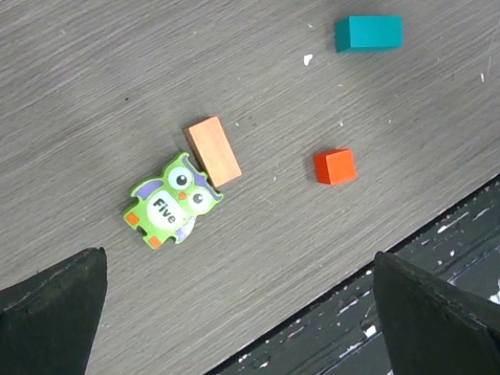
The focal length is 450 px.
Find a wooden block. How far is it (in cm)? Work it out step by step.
Position in the image: (208, 139)
Endpoints: (200, 122), (229, 180)
Span in pixels = sqrt((229 - 200)^2 + (180 - 122)^2) = 65 px
Real span ≈ 4.9 cm
Depth = focal length * real span / span in pixels = 450 * 4.9 / 65 = 33.9 cm
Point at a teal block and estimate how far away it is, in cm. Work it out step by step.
Position in the image: (368, 32)
Endpoints: (335, 34), (403, 34)
Span in pixels = 403 - 335 = 68 px
Real span ≈ 5.6 cm
Depth = focal length * real span / span in pixels = 450 * 5.6 / 68 = 37.1 cm
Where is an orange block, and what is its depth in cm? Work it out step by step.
Position in the image: (333, 162)
Endpoints: (315, 170), (353, 163)
Span in pixels = sqrt((353 - 315)^2 + (170 - 163)^2) = 39 px
Real span ≈ 3.2 cm
Depth = focal length * real span / span in pixels = 450 * 3.2 / 39 = 36.9 cm
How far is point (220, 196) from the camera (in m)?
0.357
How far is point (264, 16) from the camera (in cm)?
36.8
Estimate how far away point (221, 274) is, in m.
0.385
